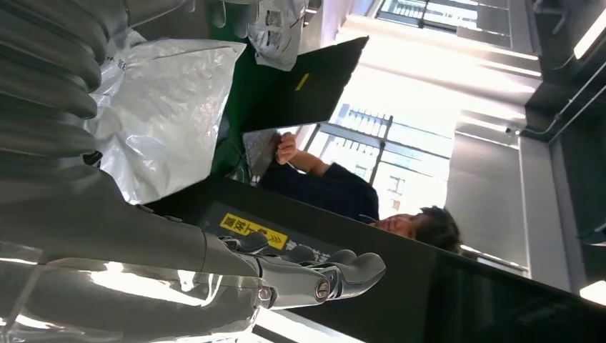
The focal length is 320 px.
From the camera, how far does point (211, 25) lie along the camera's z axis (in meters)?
0.459

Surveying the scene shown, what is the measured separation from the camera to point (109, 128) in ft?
0.884

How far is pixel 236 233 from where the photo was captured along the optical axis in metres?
0.416

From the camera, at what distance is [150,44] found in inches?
11.07

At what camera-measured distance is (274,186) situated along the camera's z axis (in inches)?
39.60

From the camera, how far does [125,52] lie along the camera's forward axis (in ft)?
0.854
